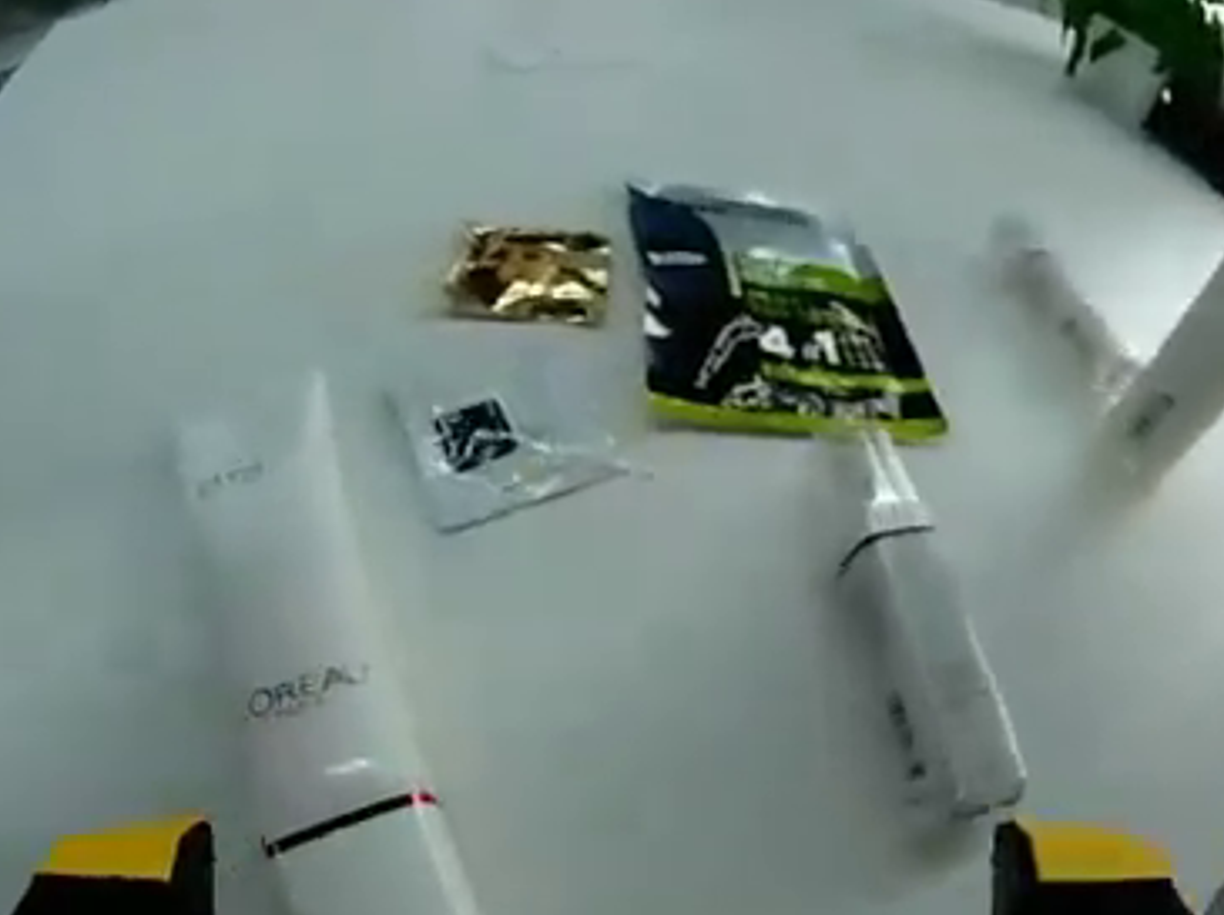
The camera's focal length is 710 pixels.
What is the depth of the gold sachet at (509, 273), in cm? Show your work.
Real size ≈ 6.6 cm
Edges: (447, 270), (608, 278)
Size in the image = √((608 − 447)² + (278 − 270)²) = 161 px
Distance = focal length × real size / size in the image = 710 × 6.6 / 161 = 29.1 cm
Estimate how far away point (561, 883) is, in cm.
15.6
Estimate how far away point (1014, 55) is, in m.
0.703
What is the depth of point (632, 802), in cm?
16.9
